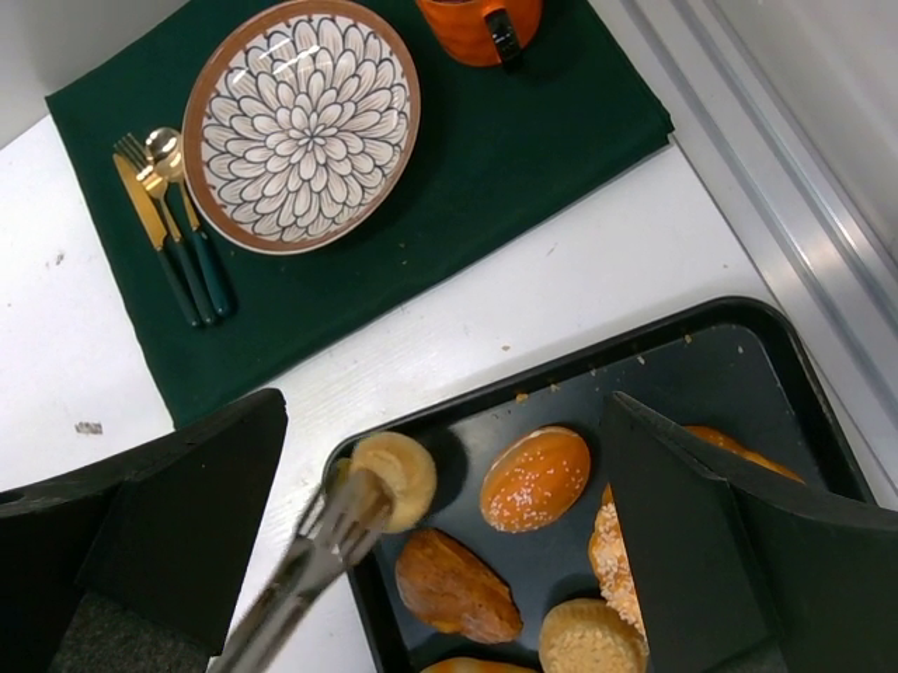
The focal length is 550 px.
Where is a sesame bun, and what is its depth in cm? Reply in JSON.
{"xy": [584, 637], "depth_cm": 34.1}
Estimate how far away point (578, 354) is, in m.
0.374
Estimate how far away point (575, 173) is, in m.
0.395
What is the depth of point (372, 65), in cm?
42.8
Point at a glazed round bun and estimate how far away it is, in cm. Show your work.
Location: (538, 477)
Edge pixels: (490, 525), (579, 437)
Apparent span = √((579 - 490)² + (525 - 437)²) = 125 px
Real span ≈ 8.2 cm
Distance = focal length × real span / apparent span = 550 × 8.2 / 125 = 36.1 cm
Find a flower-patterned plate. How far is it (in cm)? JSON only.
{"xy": [303, 108], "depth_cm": 45.3}
